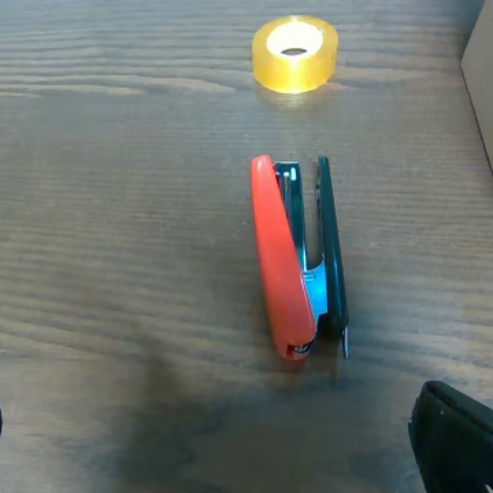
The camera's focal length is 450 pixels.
1. sideways + vertical offset from gripper axis to the tape roll
Right: 6.0 centimetres; up: 6.7 centimetres.
2. From the jaws, how far left or right is the stapler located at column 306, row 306?
Right: 4.2 centimetres.
3. How far to go forward till I'm level with the tape roll?
23.5 centimetres.
4. Along the gripper's forward direction, how far do the fingertips have left to the stapler?
7.8 centimetres.
